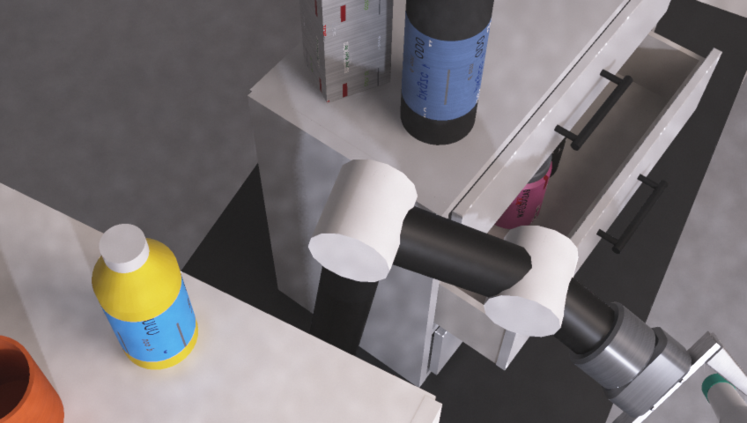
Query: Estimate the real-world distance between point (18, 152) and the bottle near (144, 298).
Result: Around 2.05 m
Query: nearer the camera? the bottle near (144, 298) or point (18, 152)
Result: The bottle near (144, 298)
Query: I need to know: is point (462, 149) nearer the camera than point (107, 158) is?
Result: Yes
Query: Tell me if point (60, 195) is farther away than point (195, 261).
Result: Yes
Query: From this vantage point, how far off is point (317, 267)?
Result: Around 1.19 m
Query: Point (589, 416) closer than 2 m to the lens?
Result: Yes
